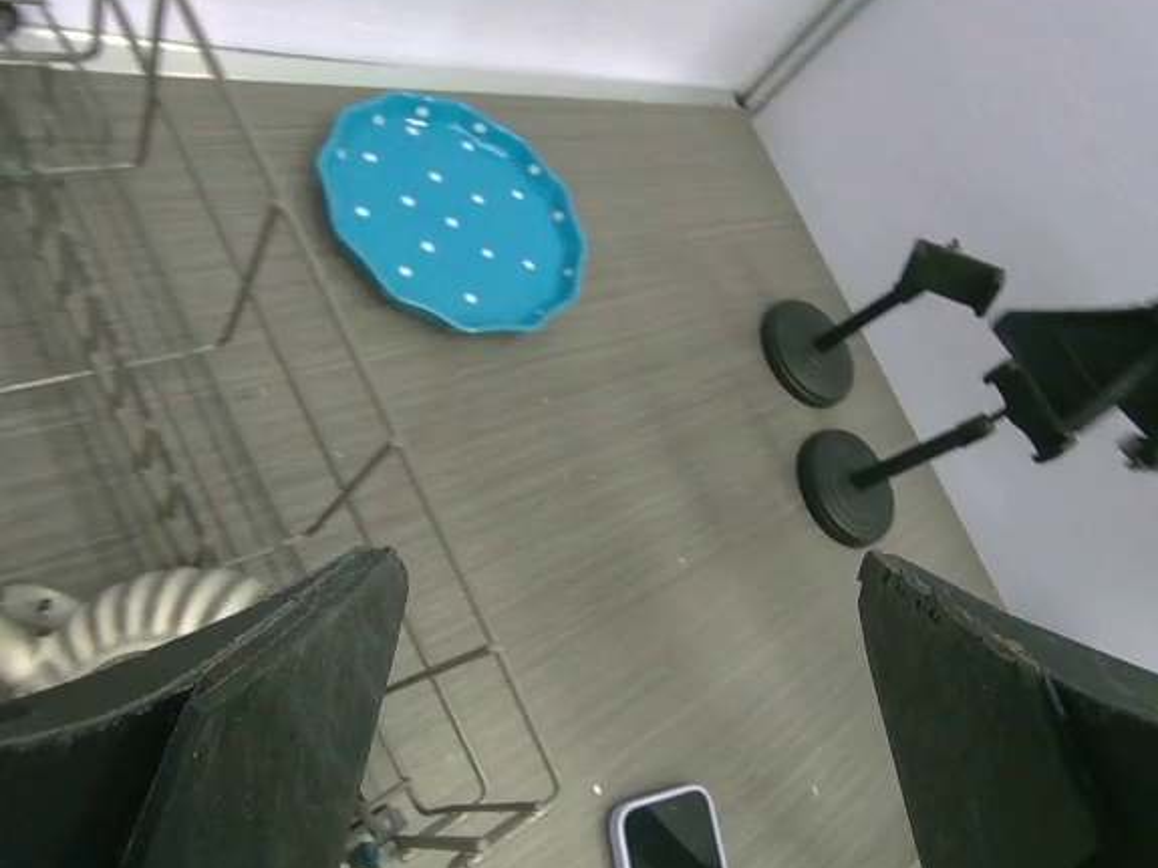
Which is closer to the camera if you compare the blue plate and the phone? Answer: phone
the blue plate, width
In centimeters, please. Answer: 19.5
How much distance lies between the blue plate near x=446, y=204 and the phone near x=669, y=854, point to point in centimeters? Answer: 45.9
